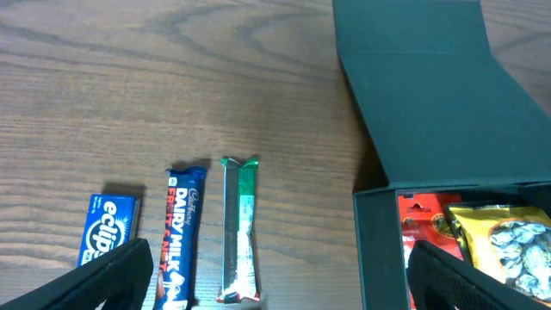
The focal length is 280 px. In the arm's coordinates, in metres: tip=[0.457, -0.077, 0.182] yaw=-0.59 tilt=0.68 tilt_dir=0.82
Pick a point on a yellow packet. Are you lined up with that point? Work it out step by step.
Yellow packet: pixel (505, 229)
Where the gripper would land if lowered straight down: (252, 230)
Gap right in the picture ≈ 0.229 m
Gap up in the picture ≈ 0.004 m
Picture right, in the arm's axes = (cos(yaw), sin(yaw)) = (cos(-0.59), sin(-0.59)) = (0.831, -0.556)
Picture up, in the arm's axes = (-sin(yaw), cos(yaw)) = (0.556, 0.831)
Move = gap right · picture right + gap up · picture up = 0.229 · (0.831, -0.556) + 0.004 · (0.556, 0.831) = (0.193, -0.124) m
New position = tip + move = (0.457, -0.077) + (0.193, -0.124) = (0.650, -0.201) m
Length of the move = √(0.193² + (-0.124)²) = 0.229 m
Lined up (within 0.02 m)? 0.229 ≥ 0.02, so no
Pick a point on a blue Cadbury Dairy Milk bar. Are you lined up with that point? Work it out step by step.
Blue Cadbury Dairy Milk bar: pixel (186, 181)
Where the gripper would land if lowered straight down: (252, 230)
Gap right in the picture ≈ -0.063 m
Gap up in the picture ≈ 0.044 m
Picture right, in the arm's axes = (cos(yaw), sin(yaw)) = (cos(-0.59), sin(-0.59)) = (0.831, -0.556)
Picture up, in the arm's axes = (-sin(yaw), cos(yaw)) = (0.556, 0.831)
Move = gap right · picture right + gap up · picture up = -0.063 · (0.831, -0.556) + 0.044 · (0.556, 0.831) = (-0.028, 0.072) m
New position = tip + move = (0.457, -0.077) + (-0.028, 0.072) = (0.429, -0.005) m
Length of the move = √((-0.028)² + 0.072²) = 0.077 m
Lined up (within 0.02 m)? 0.077 ≥ 0.02, so no
